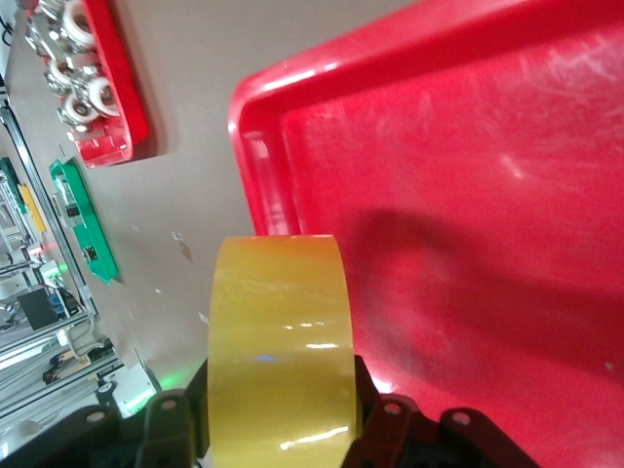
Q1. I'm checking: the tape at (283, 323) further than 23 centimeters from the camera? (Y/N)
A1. N

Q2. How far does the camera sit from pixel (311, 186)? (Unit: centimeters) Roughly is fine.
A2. Roughly 26 centimeters from the viewpoint.

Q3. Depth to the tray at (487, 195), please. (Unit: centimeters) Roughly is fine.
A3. Around 17 centimeters.

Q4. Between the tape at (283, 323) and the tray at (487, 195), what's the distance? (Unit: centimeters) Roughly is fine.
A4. The distance is about 11 centimeters.

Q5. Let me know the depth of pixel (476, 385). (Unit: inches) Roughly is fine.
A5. Somewhere near 8 inches.

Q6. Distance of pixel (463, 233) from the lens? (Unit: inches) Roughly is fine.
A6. Looks like 7 inches.

